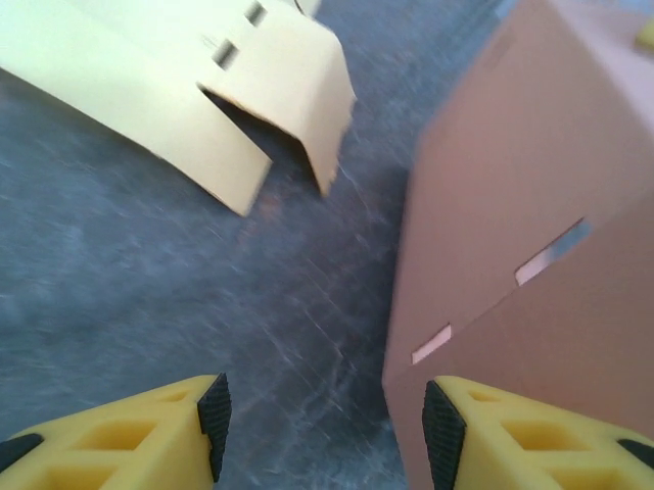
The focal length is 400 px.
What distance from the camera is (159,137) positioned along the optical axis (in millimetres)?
156

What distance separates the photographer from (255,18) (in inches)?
8.28

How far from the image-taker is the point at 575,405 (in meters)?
0.087

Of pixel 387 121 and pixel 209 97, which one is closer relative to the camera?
pixel 209 97

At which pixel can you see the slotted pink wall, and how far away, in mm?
[531, 204], 116 mm

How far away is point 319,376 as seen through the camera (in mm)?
162

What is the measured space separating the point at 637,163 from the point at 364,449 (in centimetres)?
13.1

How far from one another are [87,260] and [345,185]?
0.137 meters

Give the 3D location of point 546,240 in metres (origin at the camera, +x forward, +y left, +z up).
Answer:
(0.105, -0.059, 0.001)

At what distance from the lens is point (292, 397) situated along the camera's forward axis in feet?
0.498

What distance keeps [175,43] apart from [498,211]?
14.9cm

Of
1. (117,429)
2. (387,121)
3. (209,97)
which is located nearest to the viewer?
(117,429)

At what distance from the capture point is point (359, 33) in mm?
336

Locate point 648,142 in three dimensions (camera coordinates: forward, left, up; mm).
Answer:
(85, -70, 22)

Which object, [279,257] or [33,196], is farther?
[279,257]

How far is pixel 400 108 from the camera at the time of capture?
30.7 centimetres

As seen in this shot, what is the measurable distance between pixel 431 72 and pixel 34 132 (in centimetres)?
32.9

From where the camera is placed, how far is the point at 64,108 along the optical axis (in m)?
0.161
